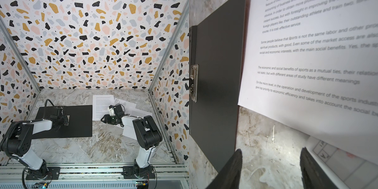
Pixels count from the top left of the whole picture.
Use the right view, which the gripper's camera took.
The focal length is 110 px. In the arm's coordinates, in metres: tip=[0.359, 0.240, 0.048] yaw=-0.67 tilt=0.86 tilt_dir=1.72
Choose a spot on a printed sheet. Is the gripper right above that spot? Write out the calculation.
Printed sheet: at (335, 65)
Going straight down, the gripper lands at: (286, 144)
Offset right in the image ≈ 0.050 m
Offset up in the image ≈ 0.071 m
Image right, in the arm's axes = (cos(yaw), sin(yaw)) = (cos(-0.67), sin(-0.67)) = (0.784, -0.621)
Image up, in the arm's axes = (-sin(yaw), cos(yaw)) = (0.621, 0.784)
Move = offset right * image right + offset up * image up = 0.050 * (0.784, -0.621) + 0.071 * (0.621, 0.784) = (0.083, 0.025) m
Target = tip + move = (0.359, 0.240) + (0.083, 0.025) = (0.442, 0.265) m
Distance to move = sqrt(0.083^2 + 0.025^2) = 0.087 m
Lined up (within 0.02 m)? 0.087 >= 0.02, so no
